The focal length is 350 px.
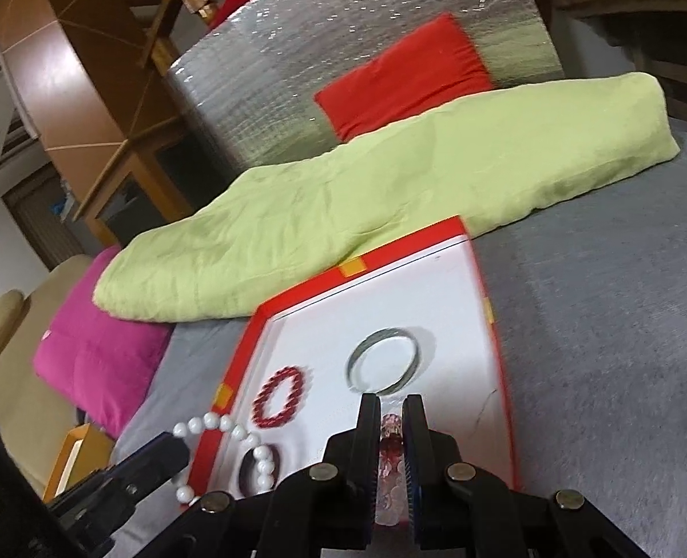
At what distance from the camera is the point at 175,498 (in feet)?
0.932

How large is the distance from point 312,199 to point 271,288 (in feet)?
0.412

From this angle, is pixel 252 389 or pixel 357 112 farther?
pixel 357 112

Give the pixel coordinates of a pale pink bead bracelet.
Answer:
[390,469]

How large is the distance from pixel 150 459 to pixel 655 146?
489mm

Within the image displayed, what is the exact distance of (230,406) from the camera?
33.0 centimetres

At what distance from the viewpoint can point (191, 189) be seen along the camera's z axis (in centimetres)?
97.2

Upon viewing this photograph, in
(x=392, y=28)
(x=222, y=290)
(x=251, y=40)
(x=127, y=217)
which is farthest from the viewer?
(x=127, y=217)

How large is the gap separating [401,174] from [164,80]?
952 mm

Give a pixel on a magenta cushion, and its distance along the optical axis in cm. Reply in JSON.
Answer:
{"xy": [94, 349], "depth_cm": 52.9}

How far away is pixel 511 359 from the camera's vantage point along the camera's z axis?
20.9 cm

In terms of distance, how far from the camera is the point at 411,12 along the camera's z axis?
0.670m

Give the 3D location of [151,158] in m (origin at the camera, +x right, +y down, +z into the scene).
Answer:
(-0.556, -0.352, 0.858)

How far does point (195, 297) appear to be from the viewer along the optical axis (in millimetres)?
462

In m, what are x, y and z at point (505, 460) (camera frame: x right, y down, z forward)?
(0.086, 0.098, 0.157)

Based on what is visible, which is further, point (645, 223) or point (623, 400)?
point (645, 223)

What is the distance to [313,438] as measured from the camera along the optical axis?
24.6 centimetres

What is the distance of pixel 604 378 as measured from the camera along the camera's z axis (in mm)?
157

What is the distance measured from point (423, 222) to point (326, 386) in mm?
195
